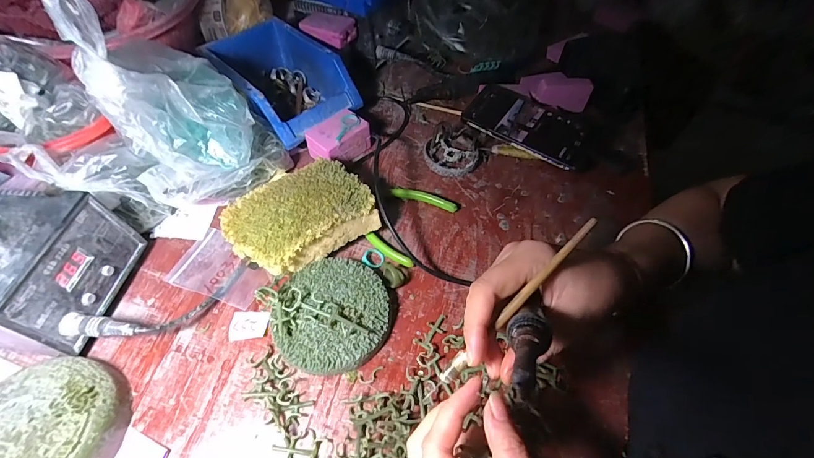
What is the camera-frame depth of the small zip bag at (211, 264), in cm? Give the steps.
Edge pixels: (187, 250), (251, 304)
Actual size across the view ~ 8.4 cm
Size in the image = sqrt((251 - 187)**2 + (304 - 250)**2) = 84 px
Focal length ~ 370 px
Depth = focal length * actual size / size in the image = 370 * 8.4 / 84 = 37.0 cm
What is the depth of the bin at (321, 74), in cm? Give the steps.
Edge pixels: (206, 43), (297, 146)
Actual size across the view ~ 18.1 cm
Size in the image = sqrt((297 - 206)**2 + (146 - 43)**2) = 137 px
Depth = focal length * actual size / size in the image = 370 * 18.1 / 137 = 48.9 cm
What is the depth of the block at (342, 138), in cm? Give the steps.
Edge pixels: (304, 134), (370, 134)
Actual size across the view ~ 8.2 cm
Size in the image = 370 - 304 = 66 px
Depth = focal length * actual size / size in the image = 370 * 8.2 / 66 = 46.0 cm
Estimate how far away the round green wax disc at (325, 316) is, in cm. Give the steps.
Edge pixels: (271, 314), (395, 314)
Actual size across the view ~ 11.2 cm
Size in the image = 395 - 271 = 124 px
Depth = focal length * actual size / size in the image = 370 * 11.2 / 124 = 33.4 cm
